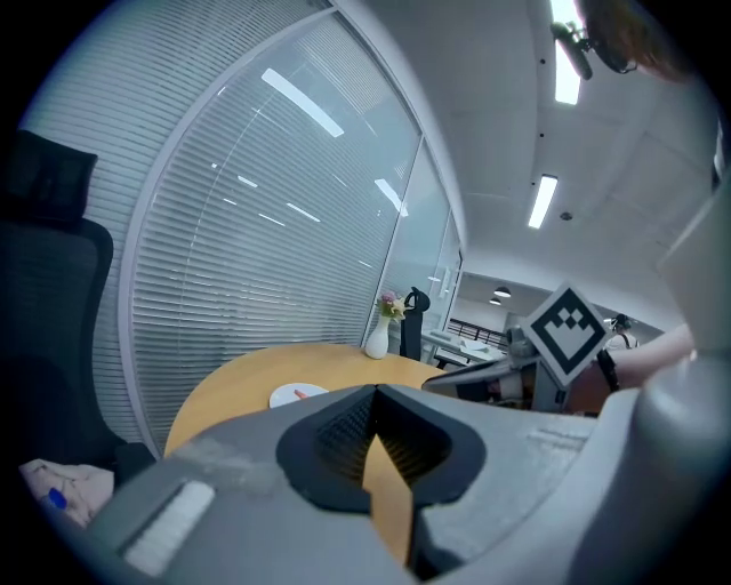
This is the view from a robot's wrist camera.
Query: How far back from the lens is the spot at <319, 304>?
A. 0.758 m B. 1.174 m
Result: A.
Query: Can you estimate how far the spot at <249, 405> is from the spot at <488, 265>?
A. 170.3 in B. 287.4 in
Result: A.
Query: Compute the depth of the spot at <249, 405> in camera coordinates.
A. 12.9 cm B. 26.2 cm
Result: B.
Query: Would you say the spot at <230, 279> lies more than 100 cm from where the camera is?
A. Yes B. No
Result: B.
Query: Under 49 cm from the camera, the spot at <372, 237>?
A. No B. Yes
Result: A.
